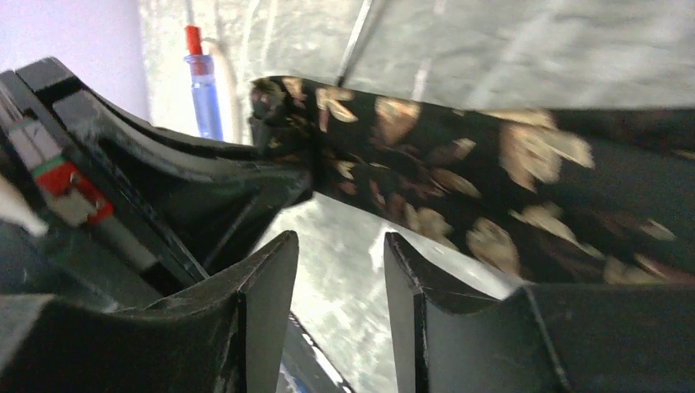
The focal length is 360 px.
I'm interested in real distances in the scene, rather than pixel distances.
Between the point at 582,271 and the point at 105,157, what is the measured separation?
0.144 metres

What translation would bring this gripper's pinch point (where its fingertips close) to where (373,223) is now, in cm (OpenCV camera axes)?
(1.6, -0.3, 4.5)

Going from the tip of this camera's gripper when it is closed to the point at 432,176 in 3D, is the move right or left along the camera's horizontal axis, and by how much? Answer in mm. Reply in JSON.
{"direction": "right", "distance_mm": 37}

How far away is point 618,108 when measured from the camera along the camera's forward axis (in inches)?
3.97

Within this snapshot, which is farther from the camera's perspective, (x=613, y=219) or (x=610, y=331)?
(x=613, y=219)

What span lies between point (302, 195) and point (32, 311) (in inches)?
6.83

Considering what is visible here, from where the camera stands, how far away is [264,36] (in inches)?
9.56

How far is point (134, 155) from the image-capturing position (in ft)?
0.349

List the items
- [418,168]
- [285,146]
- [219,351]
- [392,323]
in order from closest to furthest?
[219,351] → [392,323] → [418,168] → [285,146]

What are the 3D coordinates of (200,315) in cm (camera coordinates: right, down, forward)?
(-2.7, 2.1, 6.1)

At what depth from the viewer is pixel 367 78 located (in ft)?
0.577

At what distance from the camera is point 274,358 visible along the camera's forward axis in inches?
4.39

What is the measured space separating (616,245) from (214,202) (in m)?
0.148

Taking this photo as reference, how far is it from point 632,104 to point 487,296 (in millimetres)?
71

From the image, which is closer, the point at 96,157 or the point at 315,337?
the point at 96,157

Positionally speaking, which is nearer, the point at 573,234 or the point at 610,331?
the point at 610,331

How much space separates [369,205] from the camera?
184 mm

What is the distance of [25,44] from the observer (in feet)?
1.465

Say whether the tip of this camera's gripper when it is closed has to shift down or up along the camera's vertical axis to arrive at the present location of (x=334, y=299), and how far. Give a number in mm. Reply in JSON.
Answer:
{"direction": "down", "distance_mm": 52}

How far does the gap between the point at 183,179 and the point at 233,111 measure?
177mm

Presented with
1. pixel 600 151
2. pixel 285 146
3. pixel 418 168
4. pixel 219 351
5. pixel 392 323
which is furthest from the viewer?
pixel 285 146

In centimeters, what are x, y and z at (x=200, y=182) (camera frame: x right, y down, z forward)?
(-6.0, -0.5, 13.9)

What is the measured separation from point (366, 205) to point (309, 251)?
0.281ft

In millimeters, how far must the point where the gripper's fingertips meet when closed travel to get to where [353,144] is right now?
50

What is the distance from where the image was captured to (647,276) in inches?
3.67

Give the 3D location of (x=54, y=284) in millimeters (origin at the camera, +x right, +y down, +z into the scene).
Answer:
(-91, 27, 107)

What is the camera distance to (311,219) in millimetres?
243
